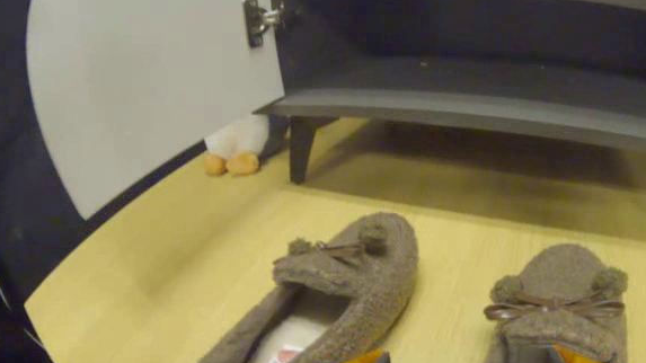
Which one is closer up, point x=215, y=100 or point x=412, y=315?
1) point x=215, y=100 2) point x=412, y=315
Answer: 2
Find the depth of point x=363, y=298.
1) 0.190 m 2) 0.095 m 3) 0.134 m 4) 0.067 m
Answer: 1
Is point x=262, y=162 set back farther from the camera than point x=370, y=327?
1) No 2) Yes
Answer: 2
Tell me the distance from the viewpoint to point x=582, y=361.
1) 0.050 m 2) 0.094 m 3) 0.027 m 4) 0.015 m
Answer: 2
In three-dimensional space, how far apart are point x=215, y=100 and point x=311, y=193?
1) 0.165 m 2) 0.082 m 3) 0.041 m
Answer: 1
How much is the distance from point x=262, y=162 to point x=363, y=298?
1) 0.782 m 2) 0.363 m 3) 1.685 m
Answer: 2
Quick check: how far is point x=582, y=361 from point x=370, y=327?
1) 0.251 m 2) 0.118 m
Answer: 2
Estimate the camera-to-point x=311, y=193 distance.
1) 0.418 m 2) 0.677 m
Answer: 1
